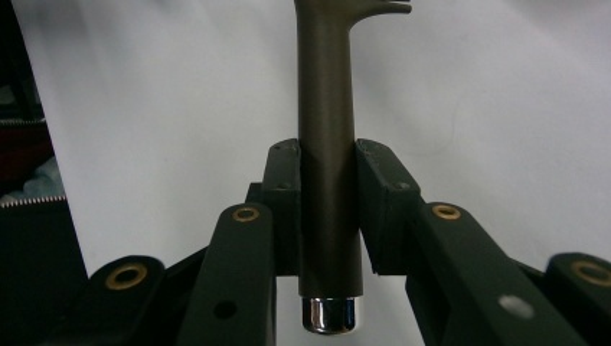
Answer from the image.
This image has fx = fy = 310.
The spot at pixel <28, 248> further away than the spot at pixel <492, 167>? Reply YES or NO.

YES

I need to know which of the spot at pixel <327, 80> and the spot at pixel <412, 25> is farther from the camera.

The spot at pixel <412, 25> lies farther out.

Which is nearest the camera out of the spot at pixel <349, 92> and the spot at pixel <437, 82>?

The spot at pixel <349, 92> is nearer.

